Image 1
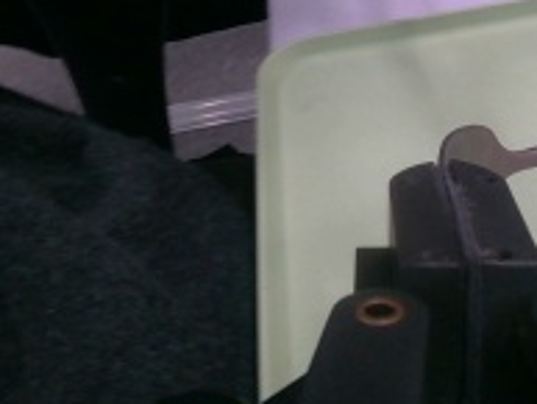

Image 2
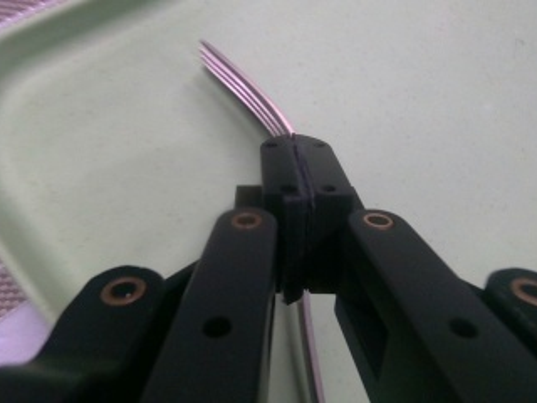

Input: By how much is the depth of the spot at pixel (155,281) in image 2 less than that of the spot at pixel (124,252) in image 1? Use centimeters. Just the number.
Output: 19.5
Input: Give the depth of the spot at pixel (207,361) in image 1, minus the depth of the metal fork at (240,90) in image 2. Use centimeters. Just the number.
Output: 11.2
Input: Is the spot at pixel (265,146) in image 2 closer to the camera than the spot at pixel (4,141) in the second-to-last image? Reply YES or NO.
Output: YES
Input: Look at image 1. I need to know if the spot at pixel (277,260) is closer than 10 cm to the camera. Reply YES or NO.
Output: NO
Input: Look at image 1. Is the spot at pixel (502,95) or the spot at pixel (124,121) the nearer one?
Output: spot at pixel (502,95)
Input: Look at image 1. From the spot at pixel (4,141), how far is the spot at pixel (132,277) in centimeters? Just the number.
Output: 14.8
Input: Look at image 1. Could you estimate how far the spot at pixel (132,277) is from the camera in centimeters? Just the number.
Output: 25.2
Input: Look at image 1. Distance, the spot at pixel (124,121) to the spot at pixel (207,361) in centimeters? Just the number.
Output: 33.0
